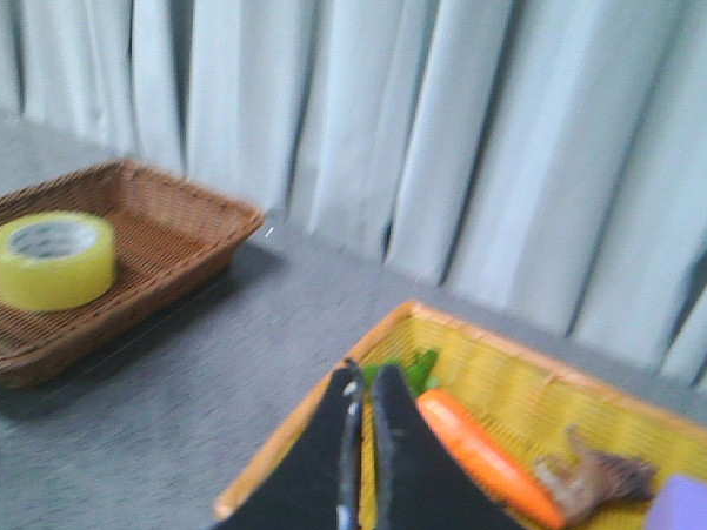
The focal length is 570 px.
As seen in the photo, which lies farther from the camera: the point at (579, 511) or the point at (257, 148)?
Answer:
the point at (257, 148)
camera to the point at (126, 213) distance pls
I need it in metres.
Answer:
0.742 m
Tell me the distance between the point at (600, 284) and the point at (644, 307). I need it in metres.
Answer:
0.051 m
